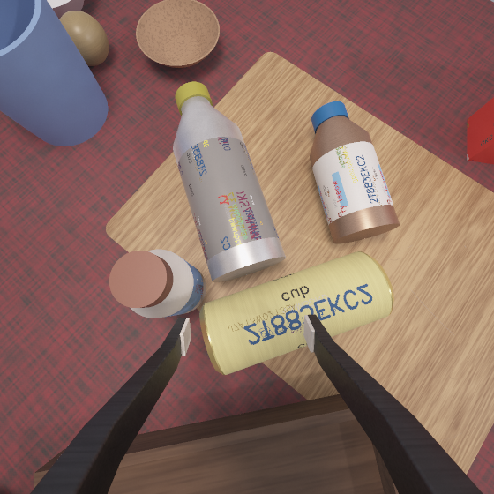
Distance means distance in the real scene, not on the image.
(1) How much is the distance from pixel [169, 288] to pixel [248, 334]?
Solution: About 6.2 cm.
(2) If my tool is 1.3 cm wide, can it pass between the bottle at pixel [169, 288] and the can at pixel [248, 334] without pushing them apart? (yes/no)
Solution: No.
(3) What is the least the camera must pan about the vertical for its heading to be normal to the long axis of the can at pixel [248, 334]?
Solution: About 19°.
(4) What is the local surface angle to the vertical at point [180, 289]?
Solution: About 24°.
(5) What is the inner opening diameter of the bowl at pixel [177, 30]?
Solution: About 7.9 cm.
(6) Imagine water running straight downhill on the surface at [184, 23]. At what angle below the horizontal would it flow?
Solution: About 42°.
